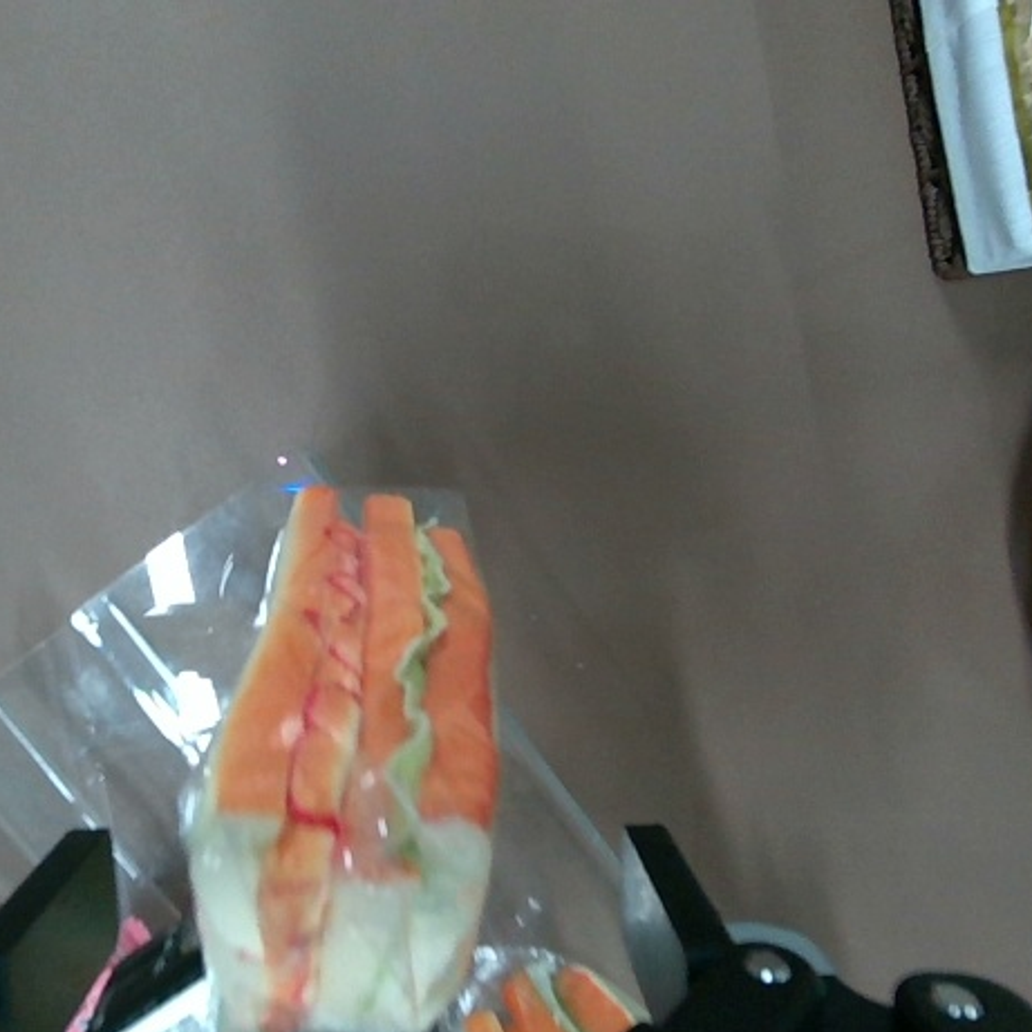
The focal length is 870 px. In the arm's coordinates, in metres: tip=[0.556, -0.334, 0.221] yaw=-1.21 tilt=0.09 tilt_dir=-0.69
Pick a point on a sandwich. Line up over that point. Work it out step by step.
Sandwich: pixel (350, 782)
Where the gripper would land: (376, 834)
Error right in the image ≈ -0.004 m
Error up in the image ≈ 0.015 m
Image right, in the arm's axes = (cos(yaw), sin(yaw)) = (cos(-1.21), sin(-1.21)) = (0.353, -0.936)
Image up, in the arm's axes = (-sin(yaw), cos(yaw)) = (0.936, 0.353)
Move = error right * image right + error up * image up = -0.004 * (0.353, -0.936) + 0.015 * (0.936, 0.353) = (0.013, 0.009) m
Goal = tip + move = (0.556, -0.334) + (0.013, 0.009) = (0.569, -0.325) m
Distance to move = sqrt(0.013^2 + 0.009^2) = 0.016 m
Lined up before moving (within 0.02 m)? 0.016 < 0.02, so yes
